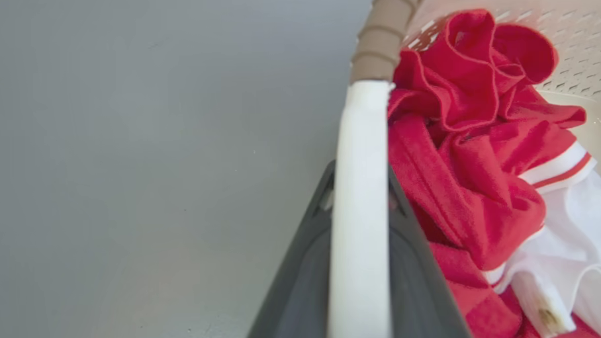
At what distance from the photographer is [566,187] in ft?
0.408

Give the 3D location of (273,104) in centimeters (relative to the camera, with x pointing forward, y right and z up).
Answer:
(23.1, -1.9, 4.6)

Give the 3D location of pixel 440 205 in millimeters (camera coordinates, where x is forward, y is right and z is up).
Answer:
(96, 43, -12)

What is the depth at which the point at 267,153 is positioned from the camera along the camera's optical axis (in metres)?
0.232

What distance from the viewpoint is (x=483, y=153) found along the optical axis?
0.102m

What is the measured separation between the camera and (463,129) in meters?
0.111

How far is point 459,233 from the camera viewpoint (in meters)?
0.096

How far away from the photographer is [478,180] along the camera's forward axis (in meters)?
0.102

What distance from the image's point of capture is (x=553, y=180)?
0.123m

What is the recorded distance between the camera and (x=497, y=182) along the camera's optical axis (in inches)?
3.86

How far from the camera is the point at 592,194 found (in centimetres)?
12.6

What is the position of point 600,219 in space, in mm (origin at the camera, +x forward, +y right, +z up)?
(123, 130, -23)
